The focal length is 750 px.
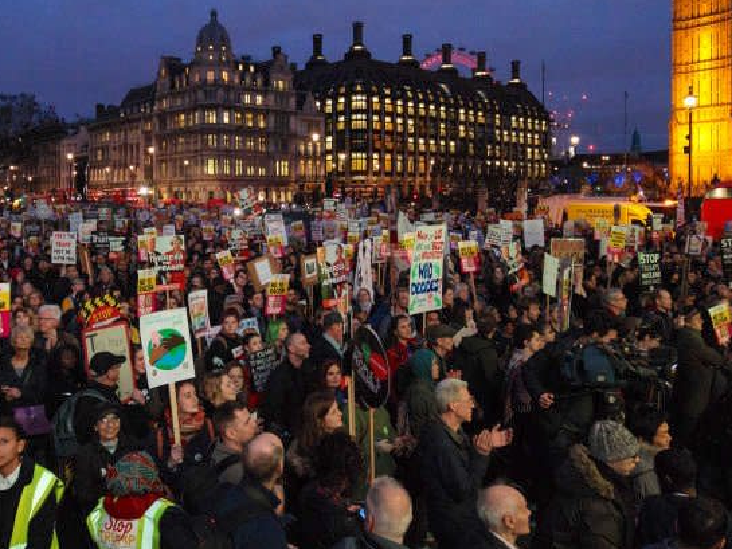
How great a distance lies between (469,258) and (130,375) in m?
5.93

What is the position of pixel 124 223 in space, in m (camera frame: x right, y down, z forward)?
(-8.07, -1.71, 24.65)

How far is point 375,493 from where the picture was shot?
304cm

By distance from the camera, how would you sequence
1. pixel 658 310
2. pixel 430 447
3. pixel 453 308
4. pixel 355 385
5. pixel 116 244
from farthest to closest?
pixel 116 244 > pixel 453 308 > pixel 658 310 > pixel 355 385 > pixel 430 447

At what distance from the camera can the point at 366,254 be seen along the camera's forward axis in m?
10.1

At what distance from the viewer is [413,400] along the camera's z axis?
5.68 m

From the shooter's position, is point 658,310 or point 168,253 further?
point 168,253

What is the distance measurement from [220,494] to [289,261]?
39.4 feet

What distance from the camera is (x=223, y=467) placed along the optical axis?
4.24m

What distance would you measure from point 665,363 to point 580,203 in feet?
84.8

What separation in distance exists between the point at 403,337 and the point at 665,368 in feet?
7.73

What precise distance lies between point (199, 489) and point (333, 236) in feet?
46.2

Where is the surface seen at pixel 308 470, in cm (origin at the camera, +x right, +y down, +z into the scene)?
(-33, 110, 431)

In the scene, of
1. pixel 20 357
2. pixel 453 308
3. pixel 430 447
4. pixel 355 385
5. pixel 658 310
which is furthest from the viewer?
pixel 453 308

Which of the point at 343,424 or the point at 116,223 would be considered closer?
the point at 343,424

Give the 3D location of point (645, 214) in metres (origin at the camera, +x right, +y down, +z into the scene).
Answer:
(10.53, -2.31, 28.49)

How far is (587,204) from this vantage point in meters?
30.9

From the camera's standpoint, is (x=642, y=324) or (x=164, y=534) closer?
(x=164, y=534)

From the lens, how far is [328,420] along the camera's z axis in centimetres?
445

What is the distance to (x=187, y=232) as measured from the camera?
75.2ft

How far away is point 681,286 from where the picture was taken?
13150mm

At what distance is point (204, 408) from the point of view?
19.6ft

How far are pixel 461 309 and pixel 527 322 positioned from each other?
2453mm
